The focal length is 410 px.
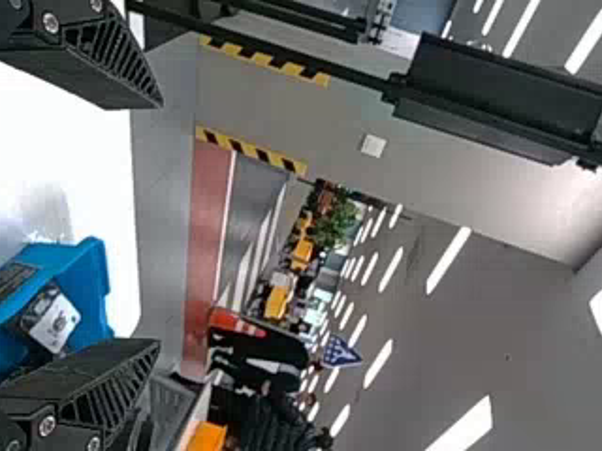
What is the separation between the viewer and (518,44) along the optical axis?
504.2 cm

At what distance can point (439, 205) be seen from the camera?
8.321 feet

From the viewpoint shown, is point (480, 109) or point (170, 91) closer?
point (480, 109)

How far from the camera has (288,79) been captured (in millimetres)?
2348

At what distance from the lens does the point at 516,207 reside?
94.99 inches

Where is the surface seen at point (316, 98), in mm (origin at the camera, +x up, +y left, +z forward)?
(742, -95, 2369)

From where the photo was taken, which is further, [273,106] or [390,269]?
[390,269]

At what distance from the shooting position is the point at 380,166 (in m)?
2.494

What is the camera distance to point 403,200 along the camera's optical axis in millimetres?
2579

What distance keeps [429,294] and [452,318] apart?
0.782 metres

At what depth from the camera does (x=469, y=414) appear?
306.9cm

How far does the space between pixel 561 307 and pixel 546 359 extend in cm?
34.8

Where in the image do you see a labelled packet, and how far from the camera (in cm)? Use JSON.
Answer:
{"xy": [51, 316], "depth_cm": 50.9}

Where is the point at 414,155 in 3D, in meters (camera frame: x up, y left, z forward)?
(0.420, -0.677, 2.401)

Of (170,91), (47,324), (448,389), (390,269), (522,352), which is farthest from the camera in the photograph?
(390,269)

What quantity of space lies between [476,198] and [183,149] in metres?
1.883

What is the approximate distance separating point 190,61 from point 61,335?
212.4cm

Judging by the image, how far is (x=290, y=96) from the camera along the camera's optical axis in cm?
240.2
